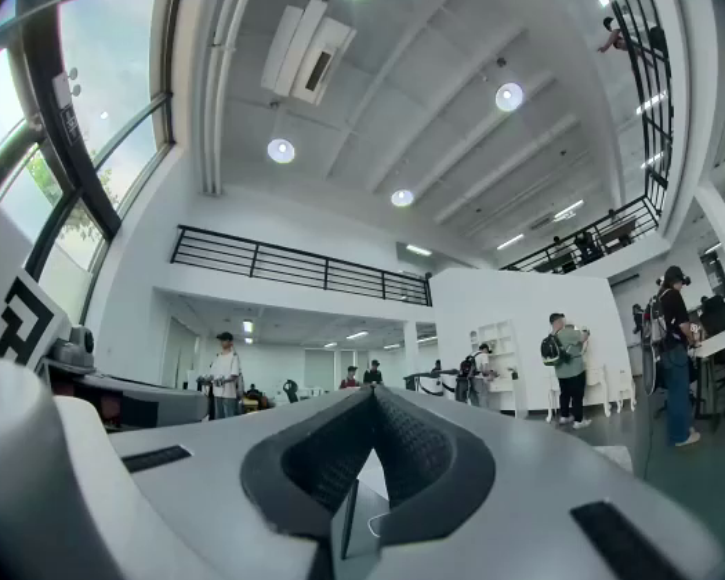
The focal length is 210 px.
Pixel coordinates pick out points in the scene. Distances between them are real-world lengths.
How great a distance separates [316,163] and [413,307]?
14.367 feet

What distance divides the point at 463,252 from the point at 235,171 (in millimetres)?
7582

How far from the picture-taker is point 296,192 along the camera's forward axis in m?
4.757

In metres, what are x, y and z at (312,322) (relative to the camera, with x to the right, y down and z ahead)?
(-1.295, 0.842, 5.346)

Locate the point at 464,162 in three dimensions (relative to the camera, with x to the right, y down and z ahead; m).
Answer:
(2.759, -3.524, 4.784)

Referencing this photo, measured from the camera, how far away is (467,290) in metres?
4.464

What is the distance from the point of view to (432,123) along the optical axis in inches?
154.76

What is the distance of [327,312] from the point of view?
13.270 ft

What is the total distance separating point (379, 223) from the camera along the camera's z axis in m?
5.713

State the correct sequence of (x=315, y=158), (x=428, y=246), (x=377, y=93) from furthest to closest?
(x=428, y=246) → (x=315, y=158) → (x=377, y=93)

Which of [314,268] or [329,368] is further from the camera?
[329,368]

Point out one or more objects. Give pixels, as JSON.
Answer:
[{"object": "tall window", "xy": [100, 78]}]

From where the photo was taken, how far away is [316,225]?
15.692 ft

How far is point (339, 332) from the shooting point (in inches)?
249.04

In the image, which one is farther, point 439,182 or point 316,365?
point 316,365

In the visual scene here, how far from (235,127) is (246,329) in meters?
4.698

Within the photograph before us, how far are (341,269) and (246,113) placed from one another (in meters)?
4.068

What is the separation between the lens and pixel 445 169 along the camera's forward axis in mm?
4891
